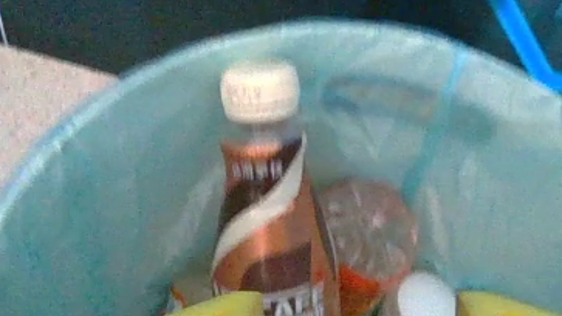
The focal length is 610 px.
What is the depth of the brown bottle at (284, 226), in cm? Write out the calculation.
Real size ~ 4.5 cm
Edge pixels: (218, 240), (323, 218)
Size in the image = sqrt((323 - 218)**2 + (240 - 218)**2) = 107 px
Depth = focal length * real size / size in the image = 610 * 4.5 / 107 = 25.7 cm
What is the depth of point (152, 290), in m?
0.289
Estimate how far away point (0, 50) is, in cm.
59.9
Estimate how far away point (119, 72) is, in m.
0.602
